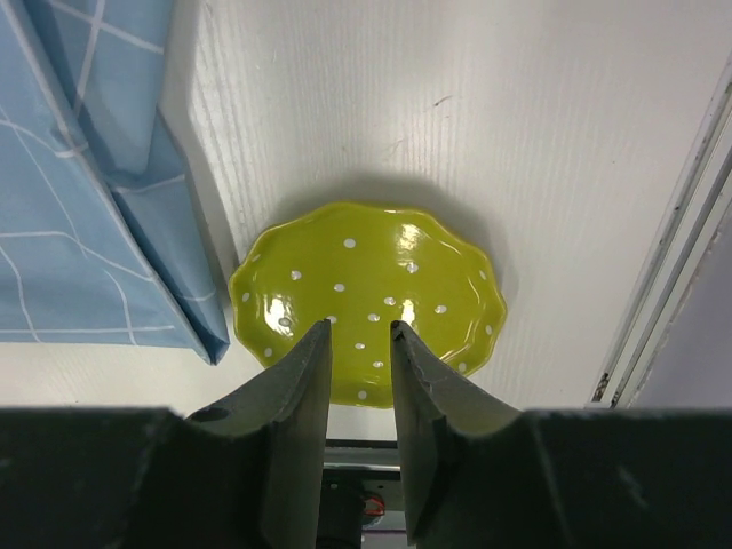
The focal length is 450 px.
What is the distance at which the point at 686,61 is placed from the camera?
0.746 ft

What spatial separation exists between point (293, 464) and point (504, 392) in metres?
0.361

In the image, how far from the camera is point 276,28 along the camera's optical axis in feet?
0.750

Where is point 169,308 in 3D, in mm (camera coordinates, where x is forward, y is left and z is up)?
(309, 136, -22)

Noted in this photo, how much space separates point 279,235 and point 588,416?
26.6 centimetres

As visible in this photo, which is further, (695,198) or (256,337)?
(256,337)

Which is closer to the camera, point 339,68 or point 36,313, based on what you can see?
point 339,68

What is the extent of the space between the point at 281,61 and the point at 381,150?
2.88 inches

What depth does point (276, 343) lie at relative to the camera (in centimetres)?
35.5

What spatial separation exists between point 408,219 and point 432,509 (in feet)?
0.715

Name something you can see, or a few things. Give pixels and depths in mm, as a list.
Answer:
- metal rail [675, 264]: 310 mm

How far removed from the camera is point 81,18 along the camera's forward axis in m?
0.217

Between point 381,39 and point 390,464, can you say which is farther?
point 390,464

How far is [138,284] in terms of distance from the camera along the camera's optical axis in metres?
0.305

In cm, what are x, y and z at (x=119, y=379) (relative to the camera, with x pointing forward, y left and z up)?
(41.5, 23.1, -9.7)

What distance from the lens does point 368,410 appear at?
1.378 ft

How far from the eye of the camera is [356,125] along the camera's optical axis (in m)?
0.257

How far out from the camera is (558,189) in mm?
274
